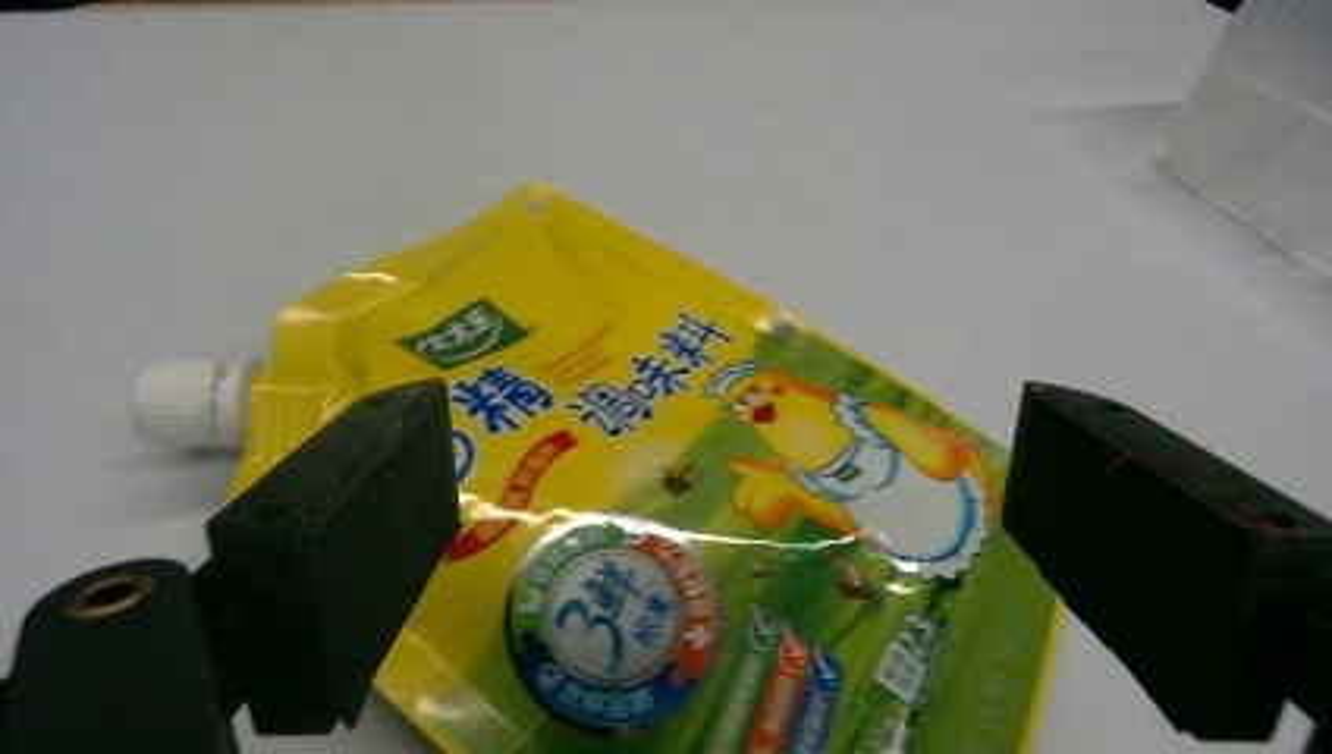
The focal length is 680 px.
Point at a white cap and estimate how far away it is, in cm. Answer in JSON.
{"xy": [193, 394], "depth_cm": 15.8}
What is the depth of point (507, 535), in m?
0.14
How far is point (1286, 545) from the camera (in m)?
0.06
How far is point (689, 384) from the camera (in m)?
0.19
